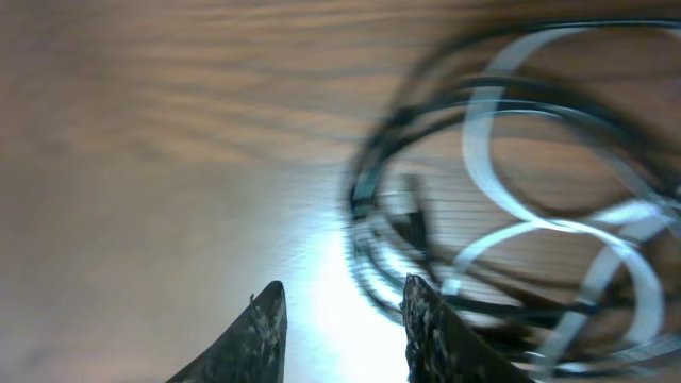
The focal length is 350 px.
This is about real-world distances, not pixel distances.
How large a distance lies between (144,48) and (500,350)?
0.954 feet

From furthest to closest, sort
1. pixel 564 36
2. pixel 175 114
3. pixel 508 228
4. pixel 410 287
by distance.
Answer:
pixel 175 114, pixel 508 228, pixel 564 36, pixel 410 287

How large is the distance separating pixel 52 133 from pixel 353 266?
0.249m

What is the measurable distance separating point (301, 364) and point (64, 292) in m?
0.226

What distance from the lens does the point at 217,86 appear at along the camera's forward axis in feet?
0.701

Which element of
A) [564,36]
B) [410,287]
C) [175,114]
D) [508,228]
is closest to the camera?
[410,287]

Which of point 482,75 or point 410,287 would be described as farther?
point 482,75

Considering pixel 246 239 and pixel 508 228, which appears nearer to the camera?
pixel 508 228

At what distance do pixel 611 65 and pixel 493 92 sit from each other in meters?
0.050

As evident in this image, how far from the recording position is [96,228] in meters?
0.272

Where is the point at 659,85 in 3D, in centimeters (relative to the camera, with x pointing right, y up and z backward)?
(14.4, 4.7, -15.3)

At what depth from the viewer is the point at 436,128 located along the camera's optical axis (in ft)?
0.603

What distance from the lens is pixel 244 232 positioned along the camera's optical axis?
23.4 cm

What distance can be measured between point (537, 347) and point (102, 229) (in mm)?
315

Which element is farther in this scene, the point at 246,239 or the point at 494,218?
the point at 246,239

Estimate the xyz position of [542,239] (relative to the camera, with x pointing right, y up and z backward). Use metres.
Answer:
(0.109, -0.027, -0.183)

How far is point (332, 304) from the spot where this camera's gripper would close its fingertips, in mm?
140

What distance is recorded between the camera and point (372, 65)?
0.185 meters

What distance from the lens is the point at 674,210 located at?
163mm

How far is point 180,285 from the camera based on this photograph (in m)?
0.262

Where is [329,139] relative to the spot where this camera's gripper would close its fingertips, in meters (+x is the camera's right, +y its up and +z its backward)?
(-0.004, 0.064, -0.107)

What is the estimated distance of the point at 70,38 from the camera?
0.772ft

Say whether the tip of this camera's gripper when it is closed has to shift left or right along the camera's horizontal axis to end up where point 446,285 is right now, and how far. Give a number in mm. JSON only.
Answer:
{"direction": "right", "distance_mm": 65}

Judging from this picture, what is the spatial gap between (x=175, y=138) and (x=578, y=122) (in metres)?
0.235

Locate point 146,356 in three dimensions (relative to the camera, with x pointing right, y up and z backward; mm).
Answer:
(-163, -143, -293)

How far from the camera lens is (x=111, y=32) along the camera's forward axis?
225 millimetres

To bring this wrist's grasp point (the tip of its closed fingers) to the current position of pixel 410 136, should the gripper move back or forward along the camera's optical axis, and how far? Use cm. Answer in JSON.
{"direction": "forward", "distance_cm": 9.4}
